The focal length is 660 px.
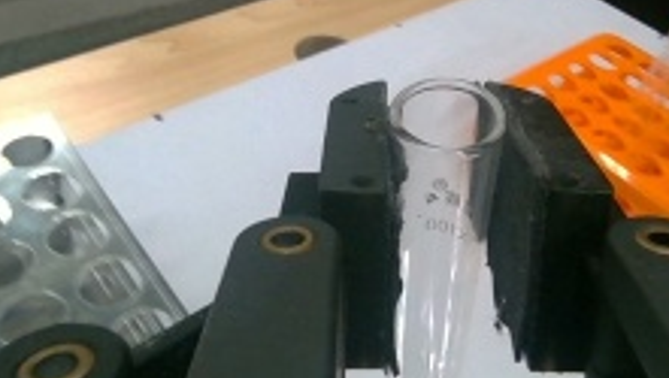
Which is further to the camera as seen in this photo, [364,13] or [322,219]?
[364,13]

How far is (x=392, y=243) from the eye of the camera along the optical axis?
86mm

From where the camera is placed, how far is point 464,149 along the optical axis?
0.09 m

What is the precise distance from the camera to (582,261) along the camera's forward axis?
0.262 ft

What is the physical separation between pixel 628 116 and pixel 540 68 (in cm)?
5.7

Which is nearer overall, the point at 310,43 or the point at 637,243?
the point at 637,243

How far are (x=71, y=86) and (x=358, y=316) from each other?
381mm

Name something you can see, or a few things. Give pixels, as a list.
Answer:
- clear glass test tube (446, 222)

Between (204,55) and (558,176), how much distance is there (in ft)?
1.34

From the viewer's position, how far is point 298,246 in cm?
7.4

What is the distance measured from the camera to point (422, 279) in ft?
0.32

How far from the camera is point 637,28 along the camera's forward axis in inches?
20.71

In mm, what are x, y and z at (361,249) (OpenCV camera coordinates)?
(3, 7, 83)

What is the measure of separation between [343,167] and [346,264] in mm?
12

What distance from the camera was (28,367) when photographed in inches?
2.44

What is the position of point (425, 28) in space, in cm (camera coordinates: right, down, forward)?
(6.9, -12.1, 48.5)

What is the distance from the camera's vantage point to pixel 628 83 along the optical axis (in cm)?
38.3

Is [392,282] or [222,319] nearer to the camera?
[222,319]
